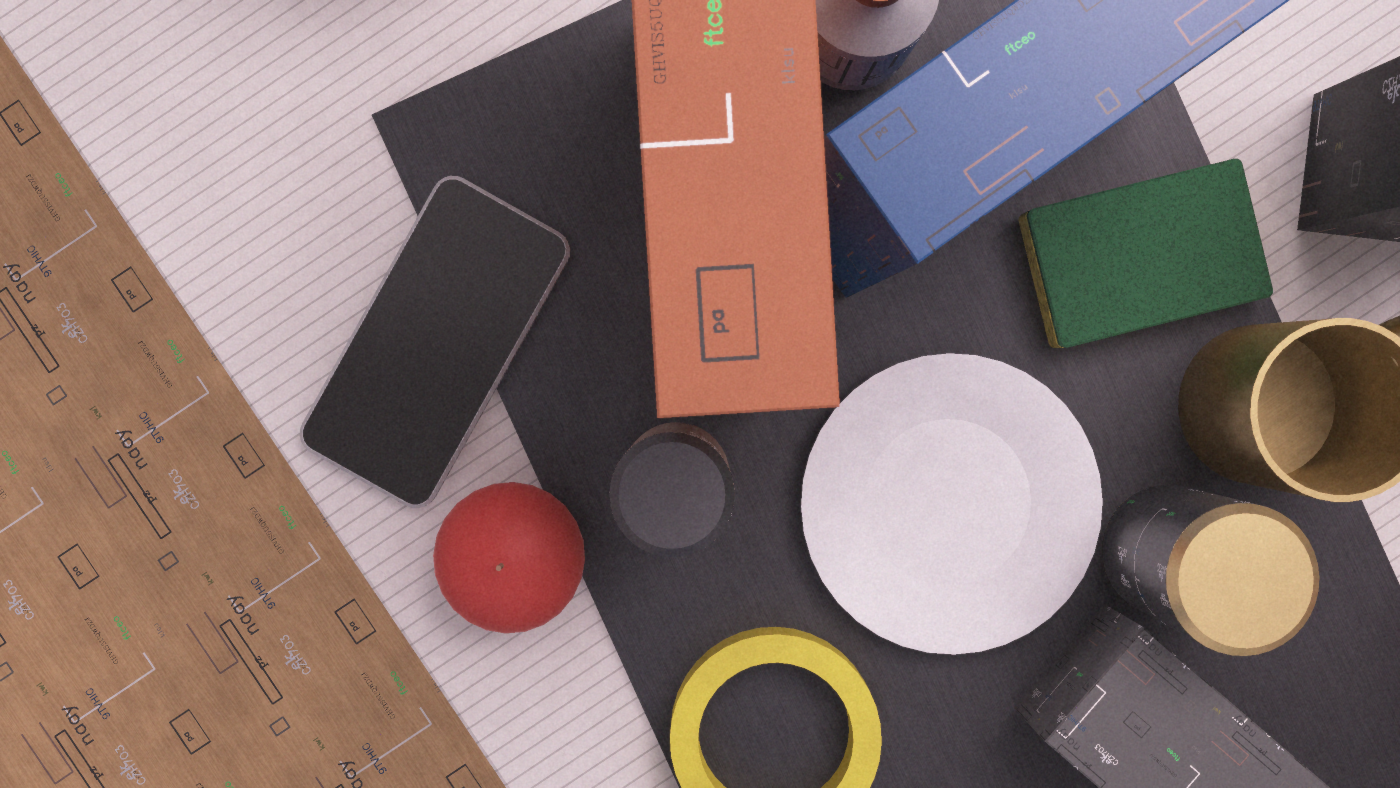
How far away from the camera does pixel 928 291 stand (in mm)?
827

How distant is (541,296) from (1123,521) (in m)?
0.306

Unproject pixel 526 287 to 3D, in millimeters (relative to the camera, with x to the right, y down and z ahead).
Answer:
(-86, -53, 819)

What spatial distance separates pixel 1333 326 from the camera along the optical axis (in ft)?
2.426

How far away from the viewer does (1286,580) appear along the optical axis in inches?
27.85

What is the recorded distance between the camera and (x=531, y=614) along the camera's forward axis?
0.773 m

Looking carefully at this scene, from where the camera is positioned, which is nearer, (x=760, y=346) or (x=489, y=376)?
(x=760, y=346)

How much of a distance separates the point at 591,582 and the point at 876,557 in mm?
143

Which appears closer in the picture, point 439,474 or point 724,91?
point 724,91

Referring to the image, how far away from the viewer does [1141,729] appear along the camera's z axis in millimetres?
755

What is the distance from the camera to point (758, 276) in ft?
1.636

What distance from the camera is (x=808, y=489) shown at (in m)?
0.812

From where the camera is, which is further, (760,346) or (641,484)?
(641,484)

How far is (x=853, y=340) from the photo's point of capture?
82.8 centimetres

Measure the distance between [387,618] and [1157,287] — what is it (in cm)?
105.8

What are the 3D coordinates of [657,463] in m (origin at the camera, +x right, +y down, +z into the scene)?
(-0.018, 0.029, 0.695)

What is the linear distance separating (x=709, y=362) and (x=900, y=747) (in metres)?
0.394
